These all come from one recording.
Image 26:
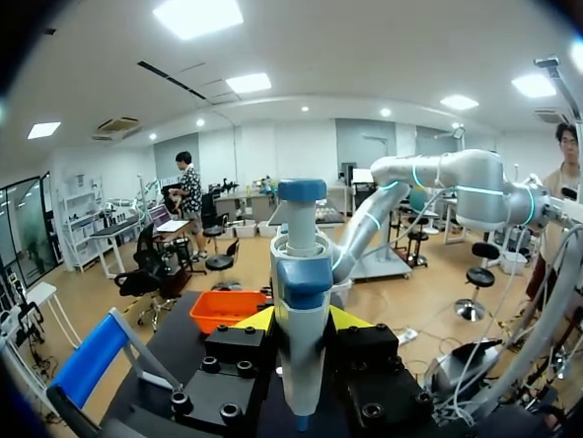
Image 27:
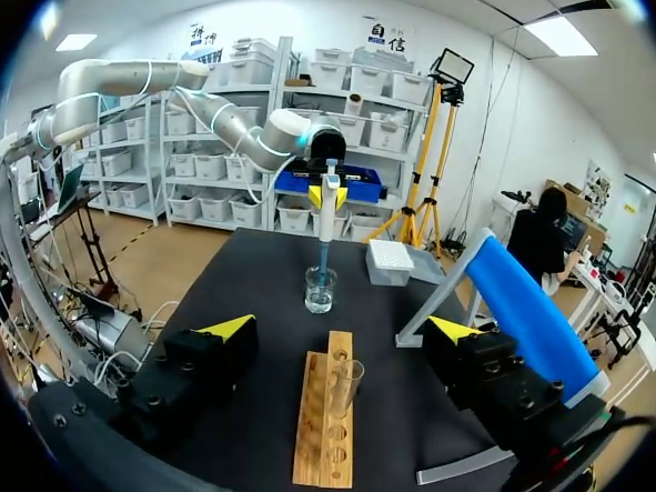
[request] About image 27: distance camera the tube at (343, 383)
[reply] The camera sees the tube at (343, 383) at a depth of 0.18 m.
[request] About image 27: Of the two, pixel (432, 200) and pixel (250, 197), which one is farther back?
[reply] Checking pixel (432, 200) against pixel (250, 197), the farther from the camera turns out to be pixel (250, 197).
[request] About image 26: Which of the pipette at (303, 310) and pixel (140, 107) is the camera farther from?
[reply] Between the pipette at (303, 310) and pixel (140, 107), the more distant from the lens is pixel (140, 107).
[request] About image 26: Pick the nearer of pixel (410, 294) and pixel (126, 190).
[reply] Between pixel (410, 294) and pixel (126, 190), the one more in the foreground is pixel (410, 294).
